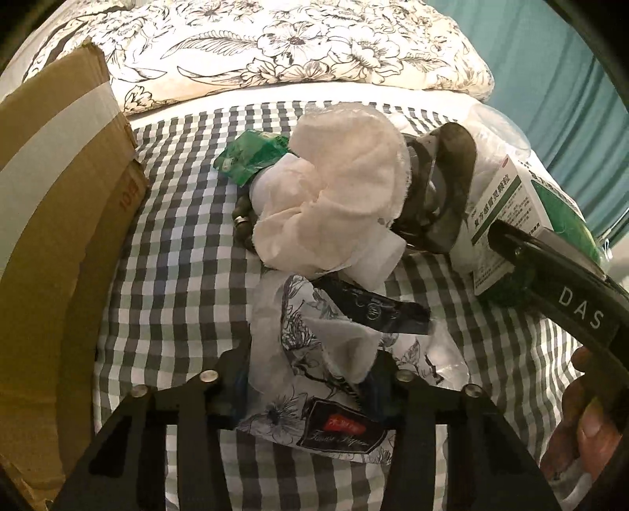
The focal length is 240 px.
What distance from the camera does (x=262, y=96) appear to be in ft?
0.86

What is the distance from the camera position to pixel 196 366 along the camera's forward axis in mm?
117

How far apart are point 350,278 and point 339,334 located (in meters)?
0.04

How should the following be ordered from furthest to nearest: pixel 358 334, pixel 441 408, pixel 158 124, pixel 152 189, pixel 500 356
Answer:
pixel 158 124, pixel 152 189, pixel 500 356, pixel 358 334, pixel 441 408

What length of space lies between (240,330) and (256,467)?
0.08 m

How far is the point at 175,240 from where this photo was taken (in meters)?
0.15

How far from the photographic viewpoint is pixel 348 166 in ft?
0.29

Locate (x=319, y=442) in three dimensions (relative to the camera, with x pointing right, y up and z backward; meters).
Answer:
(0.006, -0.072, -0.082)

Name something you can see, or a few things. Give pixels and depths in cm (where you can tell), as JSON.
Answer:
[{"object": "flower-printed tissue packet", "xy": [315, 397], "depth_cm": 8.7}, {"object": "checked cloth", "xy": [177, 276], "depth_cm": 14.3}, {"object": "cardboard box", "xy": [59, 235]}]

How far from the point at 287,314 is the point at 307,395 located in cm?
3.4

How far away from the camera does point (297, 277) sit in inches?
3.97

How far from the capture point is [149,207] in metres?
0.17

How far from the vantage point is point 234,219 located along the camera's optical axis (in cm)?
16.1

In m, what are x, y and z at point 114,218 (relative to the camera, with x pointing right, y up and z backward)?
(-0.134, 0.036, -0.129)

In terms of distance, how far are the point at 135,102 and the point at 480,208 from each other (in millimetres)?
434

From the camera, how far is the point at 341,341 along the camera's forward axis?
8.7 centimetres

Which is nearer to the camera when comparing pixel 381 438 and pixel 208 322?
pixel 381 438

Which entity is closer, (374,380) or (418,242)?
(374,380)
